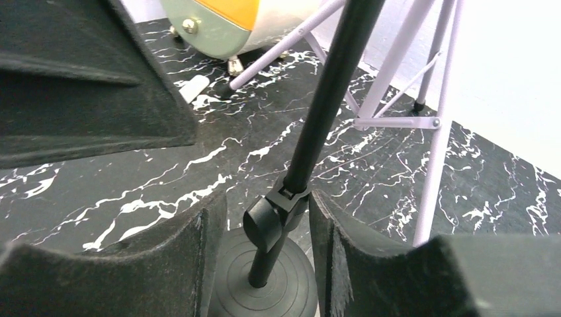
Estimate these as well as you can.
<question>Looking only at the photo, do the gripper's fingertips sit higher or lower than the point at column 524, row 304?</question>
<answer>In the photo, the gripper's fingertips appear higher than the point at column 524, row 304.</answer>
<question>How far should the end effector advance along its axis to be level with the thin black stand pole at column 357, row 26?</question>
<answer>That'd be 0.9 cm.</answer>
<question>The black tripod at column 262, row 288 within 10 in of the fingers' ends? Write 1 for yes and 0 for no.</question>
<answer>1</answer>
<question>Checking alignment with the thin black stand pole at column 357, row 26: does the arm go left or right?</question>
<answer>The thin black stand pole at column 357, row 26? right.</answer>
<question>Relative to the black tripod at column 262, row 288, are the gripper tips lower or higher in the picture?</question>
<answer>The gripper tips are higher in the picture.</answer>
